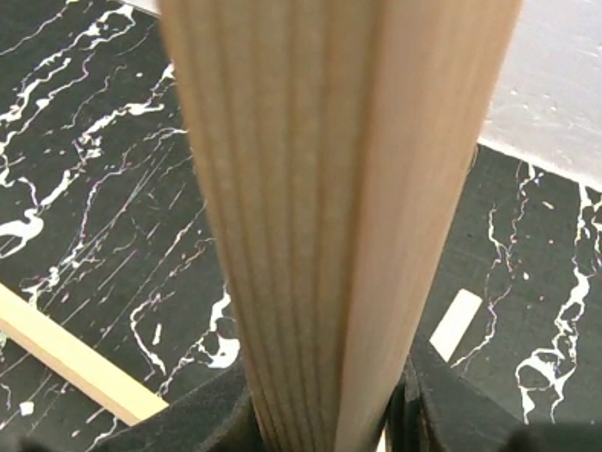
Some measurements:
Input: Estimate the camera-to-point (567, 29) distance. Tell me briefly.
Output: About 307 millimeters from the camera.
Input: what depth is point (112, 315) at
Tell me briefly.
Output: Estimated at 312 millimeters.
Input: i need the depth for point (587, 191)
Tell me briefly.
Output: Depth: 355 millimeters.
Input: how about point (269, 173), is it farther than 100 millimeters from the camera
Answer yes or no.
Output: no
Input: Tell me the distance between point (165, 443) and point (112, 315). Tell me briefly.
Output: Approximately 252 millimeters.
